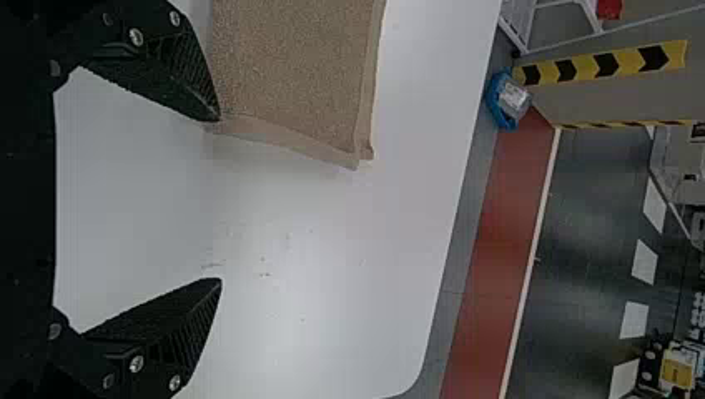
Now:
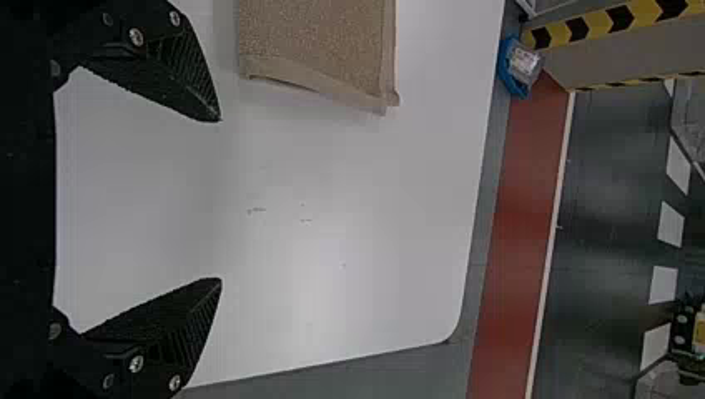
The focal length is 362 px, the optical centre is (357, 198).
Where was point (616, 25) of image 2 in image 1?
[602, 71]
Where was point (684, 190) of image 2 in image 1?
[659, 229]
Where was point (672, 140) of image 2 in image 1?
[650, 180]
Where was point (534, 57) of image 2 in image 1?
[523, 93]
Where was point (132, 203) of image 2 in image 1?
[74, 261]
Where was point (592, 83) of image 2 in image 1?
[578, 122]
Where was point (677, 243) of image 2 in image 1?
[650, 280]
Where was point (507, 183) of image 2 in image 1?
[489, 213]
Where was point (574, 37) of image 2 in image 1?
[562, 77]
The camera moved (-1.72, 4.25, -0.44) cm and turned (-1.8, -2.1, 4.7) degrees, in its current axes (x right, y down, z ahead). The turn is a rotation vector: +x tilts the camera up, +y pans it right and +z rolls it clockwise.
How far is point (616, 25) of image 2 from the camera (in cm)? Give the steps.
Match in image 1: (602, 71)
Lens distortion: small
Corrected for the turn = (602, 71) rotated by (1.8, 2.1, -4.7) degrees = (613, 34)
Shift in y = 34 - 25 = 9 px, too small to triangulate
Depth by eye ≈ 180.4 cm
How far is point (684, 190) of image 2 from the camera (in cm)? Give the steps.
Match in image 1: (659, 229)
Lens distortion: small
Corrected for the turn = (659, 229) rotated by (1.8, 2.1, -4.7) degrees = (683, 192)
Shift in y = 192 - 190 = 2 px, too small to triangulate
Depth by eye ≈ 612.4 cm
